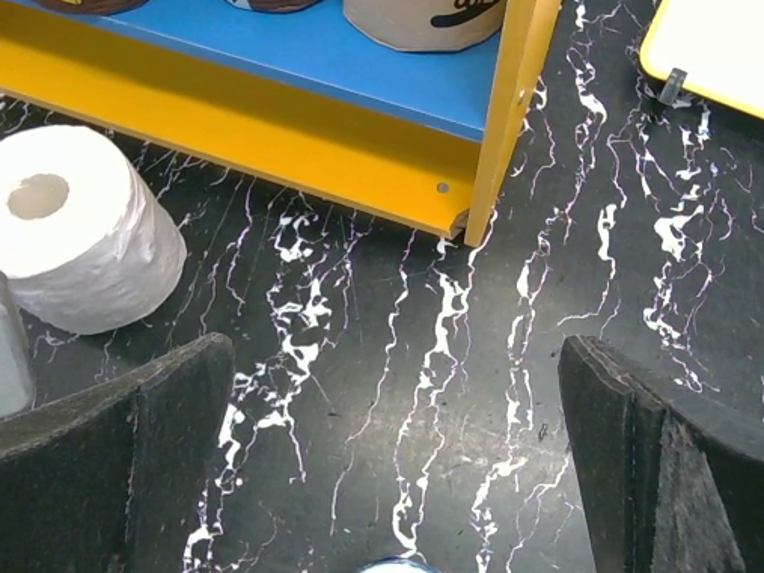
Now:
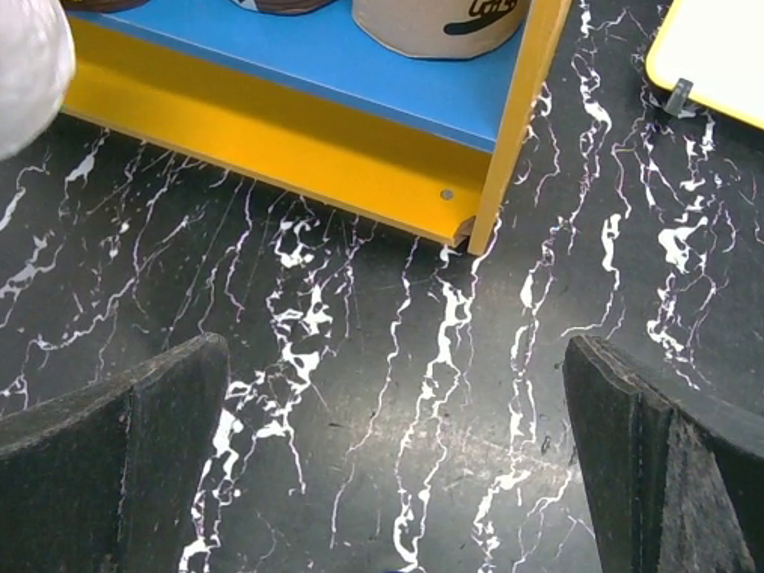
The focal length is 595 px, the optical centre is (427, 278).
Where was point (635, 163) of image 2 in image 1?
[630, 153]
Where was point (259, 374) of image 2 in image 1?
[260, 366]
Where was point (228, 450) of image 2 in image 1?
[230, 440]
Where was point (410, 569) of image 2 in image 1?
[409, 554]
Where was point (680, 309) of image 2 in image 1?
[676, 297]
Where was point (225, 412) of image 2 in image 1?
[229, 407]
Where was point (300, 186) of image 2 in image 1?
[299, 182]
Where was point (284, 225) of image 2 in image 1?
[283, 220]
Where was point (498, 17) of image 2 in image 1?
[484, 9]
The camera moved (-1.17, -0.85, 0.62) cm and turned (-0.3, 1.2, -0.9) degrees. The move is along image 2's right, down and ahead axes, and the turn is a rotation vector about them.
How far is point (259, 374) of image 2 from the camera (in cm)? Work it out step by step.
Same point in image 1: (260, 366)
Lens distortion: small
Corrected for the turn = (260, 366) rotated by (0.3, -1.2, 0.9) degrees = (245, 361)
Shift in x = 245 − 259 = -14 px
Pixels from centre = 245 − 427 = -182 px
Depth = (focal length × move right − pixels from centre × move ahead) ÷ shift = (595 × (-1.17) − (-182) × 0.62) ÷ (-14) = (-696.15 − (-112.84)) ÷ (-14) = -583.31 ÷ (-14) = 41.7 cm
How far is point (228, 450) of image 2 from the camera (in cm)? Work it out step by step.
Same point in image 1: (230, 440)
Lens distortion: small
Corrected for the turn = (230, 440) rotated by (0.3, -1.2, 0.9) degrees = (214, 435)
Shift in y = 435 − 450 = -15 px
Pixels from centre = 435 − 278 = 157 px
Depth = (focal length × move down − pixels from centre × move ahead) ÷ shift = (595 × (-0.85) − 157 × 0.62) ÷ (-15) = (-505.75 − 97.34) ÷ (-15) = -603.09 ÷ (-15) = 40.2 cm
